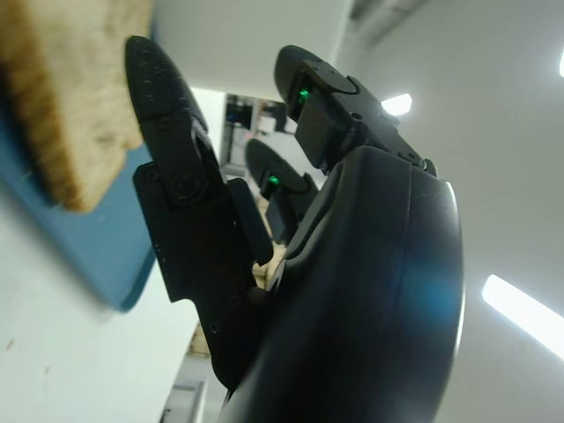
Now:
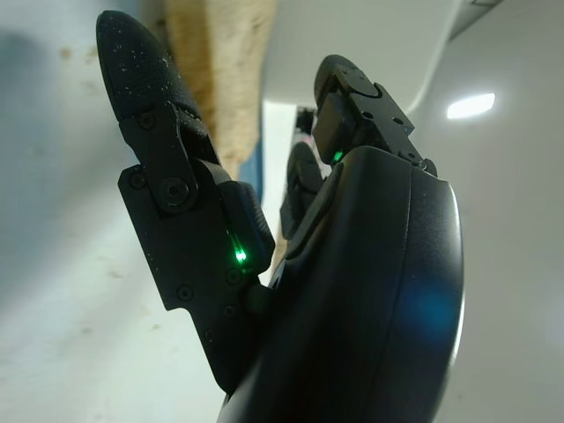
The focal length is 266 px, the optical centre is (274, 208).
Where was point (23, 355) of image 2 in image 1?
out of view
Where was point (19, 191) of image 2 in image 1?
out of view
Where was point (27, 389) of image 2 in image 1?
out of view
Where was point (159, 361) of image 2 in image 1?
[29, 388]
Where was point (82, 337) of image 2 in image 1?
out of view
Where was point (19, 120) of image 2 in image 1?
out of view
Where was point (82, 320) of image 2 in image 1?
out of view
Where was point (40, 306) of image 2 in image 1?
out of view
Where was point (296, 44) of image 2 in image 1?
[198, 18]
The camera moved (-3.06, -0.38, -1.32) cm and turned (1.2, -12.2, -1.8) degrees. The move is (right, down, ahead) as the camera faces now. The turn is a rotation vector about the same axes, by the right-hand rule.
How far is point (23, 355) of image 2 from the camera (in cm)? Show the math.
In image 1: out of view, so can't triangulate
Depth ≈ 8.7 cm
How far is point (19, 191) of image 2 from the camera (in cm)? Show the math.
In image 1: out of view, so can't triangulate
Depth ≈ 7.8 cm
